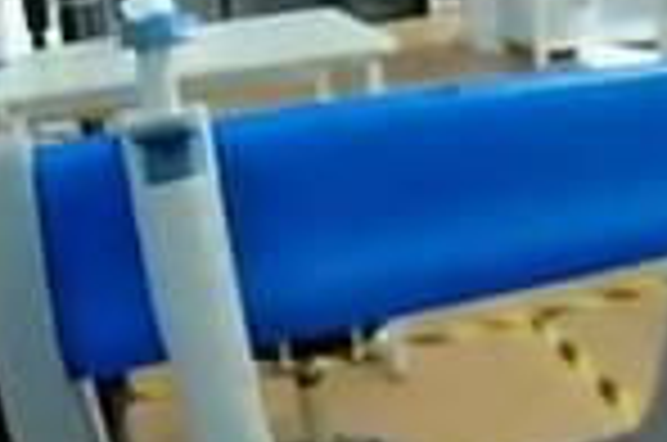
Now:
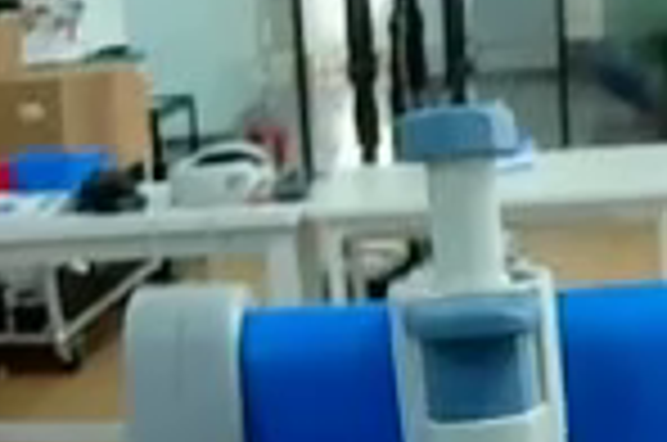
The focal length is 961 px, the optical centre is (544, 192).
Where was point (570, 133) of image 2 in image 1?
[229, 3]
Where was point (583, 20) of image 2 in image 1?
out of view
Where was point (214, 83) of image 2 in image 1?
out of view
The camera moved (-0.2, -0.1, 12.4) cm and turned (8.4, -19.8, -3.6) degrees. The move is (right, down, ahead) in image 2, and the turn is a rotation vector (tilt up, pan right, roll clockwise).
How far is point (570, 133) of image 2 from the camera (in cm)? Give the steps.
Same point in image 1: (229, 3)
Lens distortion: too large to triangulate
Estimated depth ≈ 591.8 cm
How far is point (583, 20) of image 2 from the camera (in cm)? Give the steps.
Same point in image 1: out of view, so can't triangulate
Estimated depth ≈ 581.0 cm
